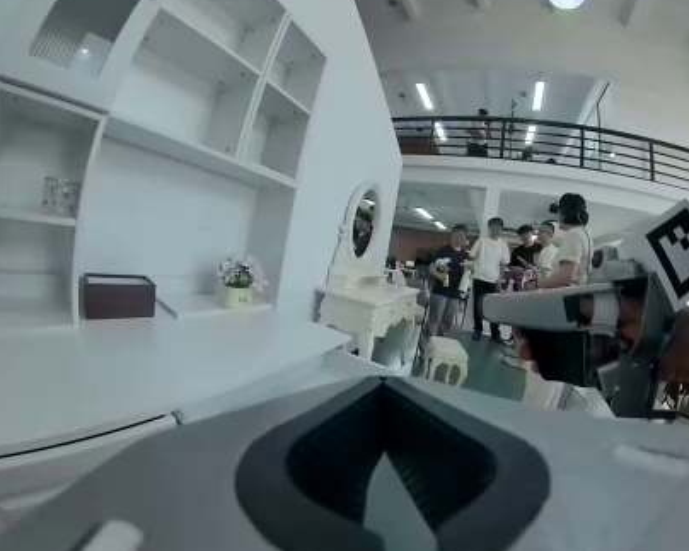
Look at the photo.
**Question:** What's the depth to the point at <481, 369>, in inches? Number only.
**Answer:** 103.2

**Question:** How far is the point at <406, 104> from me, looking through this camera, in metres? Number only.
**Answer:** 5.043

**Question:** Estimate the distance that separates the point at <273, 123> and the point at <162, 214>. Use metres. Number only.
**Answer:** 0.623

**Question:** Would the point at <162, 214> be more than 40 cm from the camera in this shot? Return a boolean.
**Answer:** true

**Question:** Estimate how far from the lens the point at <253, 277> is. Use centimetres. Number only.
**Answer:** 88.7

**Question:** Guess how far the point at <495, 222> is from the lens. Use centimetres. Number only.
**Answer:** 313.0

